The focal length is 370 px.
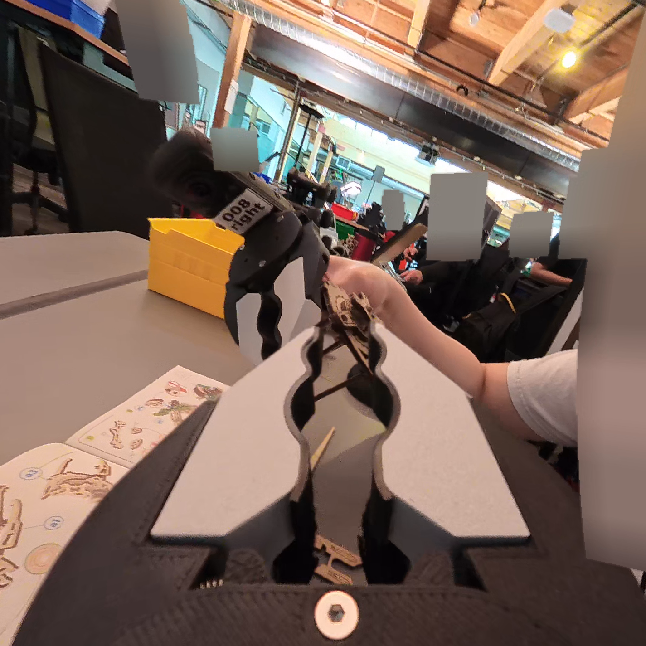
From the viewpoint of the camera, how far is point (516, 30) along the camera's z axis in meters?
4.645

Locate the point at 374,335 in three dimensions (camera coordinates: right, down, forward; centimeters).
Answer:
(1.8, 0.6, 12.2)

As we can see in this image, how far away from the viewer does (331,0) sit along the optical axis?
519.3 cm

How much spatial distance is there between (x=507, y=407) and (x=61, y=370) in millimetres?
472

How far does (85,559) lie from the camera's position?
6.0cm

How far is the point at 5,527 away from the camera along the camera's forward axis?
0.187 m

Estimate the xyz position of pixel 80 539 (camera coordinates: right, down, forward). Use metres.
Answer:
(-0.042, 0.038, 0.063)

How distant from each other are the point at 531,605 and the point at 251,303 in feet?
0.790

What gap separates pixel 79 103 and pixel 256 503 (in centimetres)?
109.4

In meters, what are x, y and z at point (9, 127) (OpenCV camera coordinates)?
(-1.490, -0.906, 2.000)

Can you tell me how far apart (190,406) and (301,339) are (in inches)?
10.52

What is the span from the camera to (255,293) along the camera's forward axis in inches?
11.16

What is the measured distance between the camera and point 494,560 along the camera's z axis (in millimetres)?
54

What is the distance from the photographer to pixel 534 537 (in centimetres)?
5.7

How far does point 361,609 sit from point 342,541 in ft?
0.811

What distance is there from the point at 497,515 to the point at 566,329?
0.882 m

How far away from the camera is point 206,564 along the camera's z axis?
5.8 cm

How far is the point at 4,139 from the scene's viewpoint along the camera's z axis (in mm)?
2026
